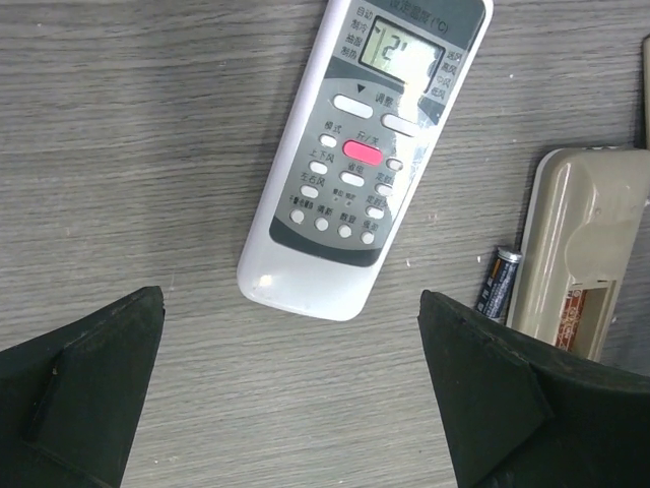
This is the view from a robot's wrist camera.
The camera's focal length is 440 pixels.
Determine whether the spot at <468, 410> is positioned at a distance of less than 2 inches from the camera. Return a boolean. false
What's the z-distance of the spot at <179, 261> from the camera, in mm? roughly 173 millimeters
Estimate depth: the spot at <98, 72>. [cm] roughly 14.2 centimeters
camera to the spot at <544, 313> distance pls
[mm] roughly 202 millimeters
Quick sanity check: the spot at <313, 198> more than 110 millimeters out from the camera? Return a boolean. true
